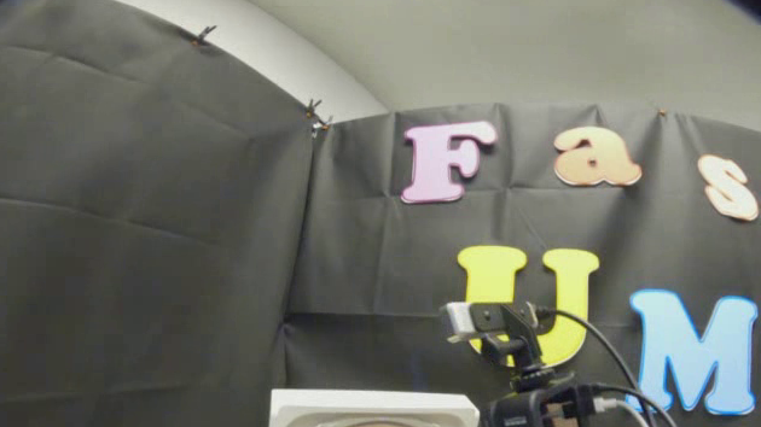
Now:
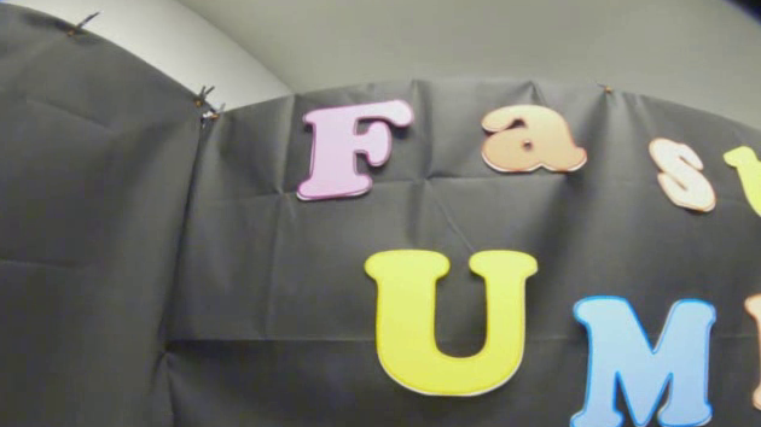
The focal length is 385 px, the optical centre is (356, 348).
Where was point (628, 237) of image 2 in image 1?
[679, 240]
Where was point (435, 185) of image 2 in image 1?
[516, 193]
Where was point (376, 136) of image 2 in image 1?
[466, 152]
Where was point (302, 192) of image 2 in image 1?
[405, 196]
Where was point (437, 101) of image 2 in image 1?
[516, 123]
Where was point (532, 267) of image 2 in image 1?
[594, 264]
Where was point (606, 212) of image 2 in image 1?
[660, 220]
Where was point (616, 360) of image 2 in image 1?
[667, 346]
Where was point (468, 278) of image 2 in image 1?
[541, 271]
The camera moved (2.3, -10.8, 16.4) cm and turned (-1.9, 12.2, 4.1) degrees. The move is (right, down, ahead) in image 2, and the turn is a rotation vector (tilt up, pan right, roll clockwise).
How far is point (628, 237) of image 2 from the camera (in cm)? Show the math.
In image 1: (679, 240)
Lens distortion: too large to triangulate
Estimated depth: about 68.3 cm
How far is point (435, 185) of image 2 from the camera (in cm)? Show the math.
In image 1: (516, 193)
Lens distortion: too large to triangulate
Estimated depth: about 83.4 cm
